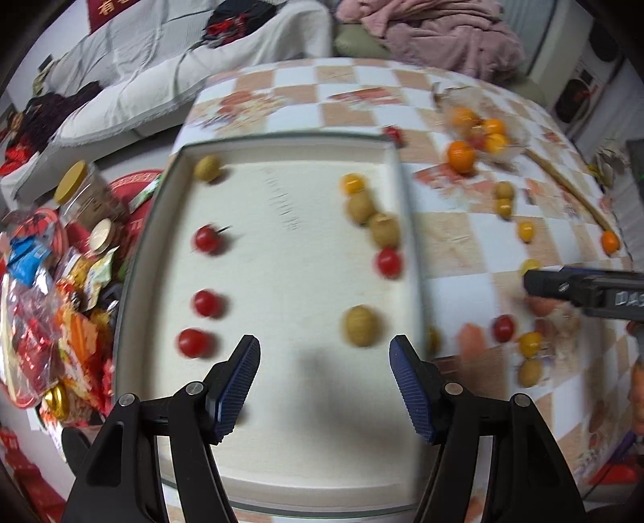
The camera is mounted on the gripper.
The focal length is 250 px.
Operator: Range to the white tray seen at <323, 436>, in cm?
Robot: About 14.1 cm.
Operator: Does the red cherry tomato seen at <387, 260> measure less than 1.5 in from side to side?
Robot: yes
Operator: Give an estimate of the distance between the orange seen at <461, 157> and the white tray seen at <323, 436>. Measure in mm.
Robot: Roughly 278 mm in a straight line.
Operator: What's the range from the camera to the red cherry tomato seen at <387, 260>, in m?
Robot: 0.168 m.
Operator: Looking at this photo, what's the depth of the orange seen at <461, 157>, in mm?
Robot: I'd say 206 mm.
